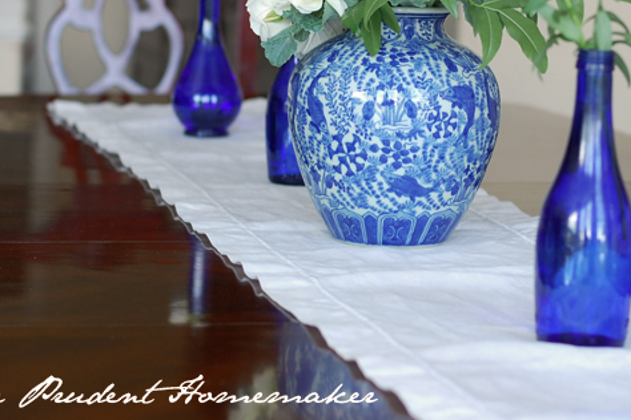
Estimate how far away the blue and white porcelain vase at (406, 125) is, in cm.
163.0
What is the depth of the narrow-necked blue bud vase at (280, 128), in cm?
188.2
